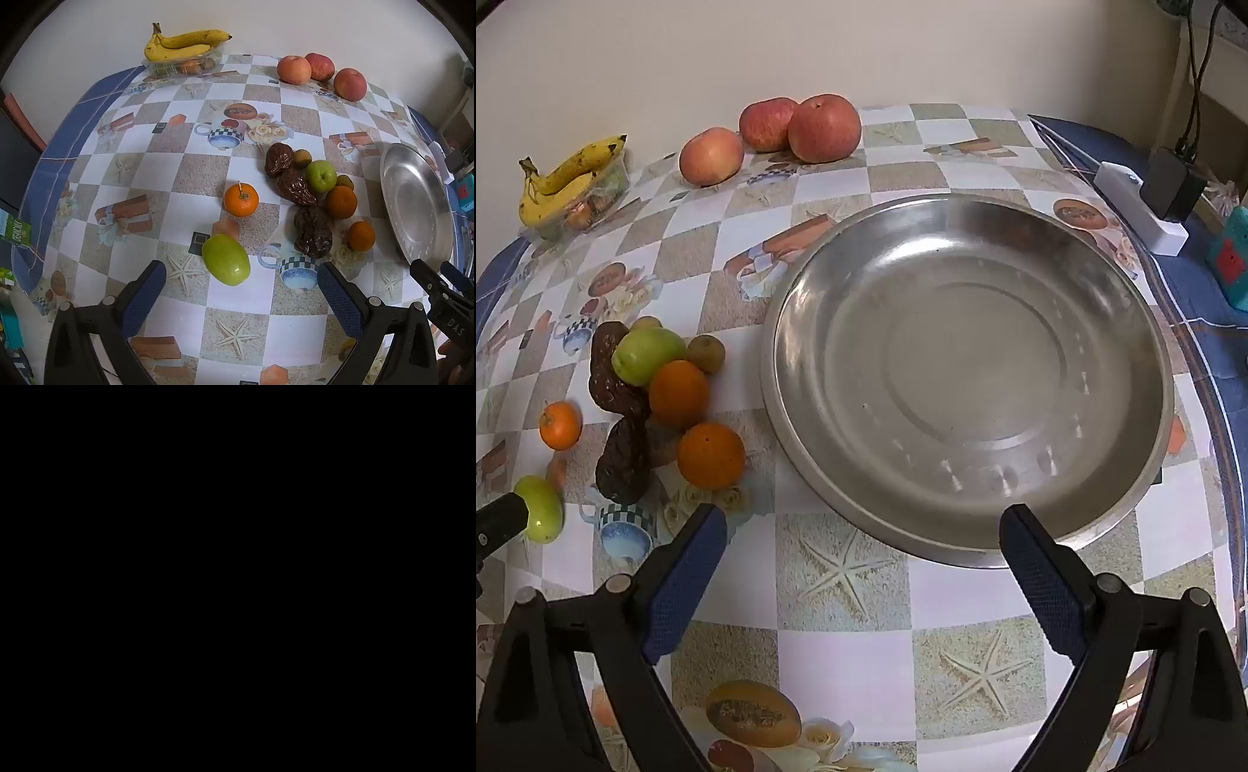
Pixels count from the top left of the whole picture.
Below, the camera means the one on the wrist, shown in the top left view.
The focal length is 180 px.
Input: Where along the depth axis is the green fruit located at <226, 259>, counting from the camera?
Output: around 15.2 cm
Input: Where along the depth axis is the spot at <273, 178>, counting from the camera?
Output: around 22.1 cm
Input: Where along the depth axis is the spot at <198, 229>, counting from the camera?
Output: around 19.7 cm
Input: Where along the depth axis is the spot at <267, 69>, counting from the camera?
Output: around 33.5 cm
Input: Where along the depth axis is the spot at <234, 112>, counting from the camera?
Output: around 26.4 cm
